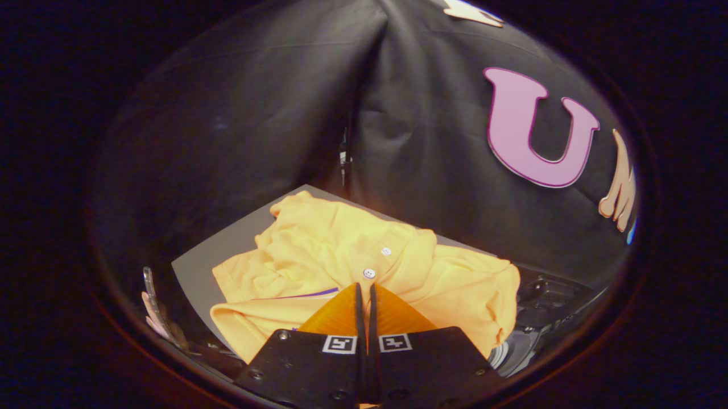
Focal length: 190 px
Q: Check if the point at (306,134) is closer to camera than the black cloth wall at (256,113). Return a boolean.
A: false
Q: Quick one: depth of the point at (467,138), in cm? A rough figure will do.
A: 35
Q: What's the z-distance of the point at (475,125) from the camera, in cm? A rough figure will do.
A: 32
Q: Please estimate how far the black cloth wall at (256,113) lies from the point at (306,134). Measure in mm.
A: 128
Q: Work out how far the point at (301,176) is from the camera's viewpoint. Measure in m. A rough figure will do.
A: 0.40
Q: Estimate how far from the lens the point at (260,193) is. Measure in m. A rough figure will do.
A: 0.34
